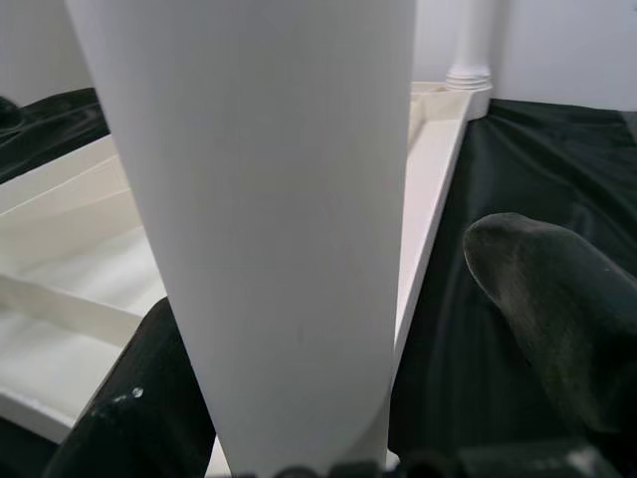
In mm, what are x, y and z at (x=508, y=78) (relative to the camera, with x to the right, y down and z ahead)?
(238, -197, 507)

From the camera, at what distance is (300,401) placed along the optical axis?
0.064 metres

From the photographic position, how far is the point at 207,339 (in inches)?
2.36

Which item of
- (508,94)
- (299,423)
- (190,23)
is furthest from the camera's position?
(508,94)

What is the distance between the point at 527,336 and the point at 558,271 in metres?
0.014

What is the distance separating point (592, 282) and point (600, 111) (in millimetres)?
534

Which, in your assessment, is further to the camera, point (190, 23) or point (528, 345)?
point (528, 345)

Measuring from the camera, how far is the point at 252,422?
2.61 inches

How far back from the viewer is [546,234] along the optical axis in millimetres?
76

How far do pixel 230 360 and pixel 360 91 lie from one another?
43 millimetres

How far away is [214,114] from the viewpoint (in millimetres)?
51

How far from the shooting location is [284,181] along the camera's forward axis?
0.056m

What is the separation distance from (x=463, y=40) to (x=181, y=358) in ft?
1.796

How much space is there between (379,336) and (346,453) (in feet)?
0.074

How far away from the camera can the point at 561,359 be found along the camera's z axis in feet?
0.214

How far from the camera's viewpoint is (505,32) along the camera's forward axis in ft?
1.580

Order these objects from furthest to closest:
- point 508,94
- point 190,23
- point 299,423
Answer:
1. point 508,94
2. point 299,423
3. point 190,23

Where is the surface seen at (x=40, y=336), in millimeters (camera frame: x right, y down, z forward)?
(-149, 55, 214)

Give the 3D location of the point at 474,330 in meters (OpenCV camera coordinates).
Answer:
(0.078, 0.049, 0.203)

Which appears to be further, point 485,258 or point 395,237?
point 485,258

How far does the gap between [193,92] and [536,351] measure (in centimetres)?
7.0

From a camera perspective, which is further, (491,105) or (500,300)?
(491,105)

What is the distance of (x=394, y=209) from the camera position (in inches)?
2.45
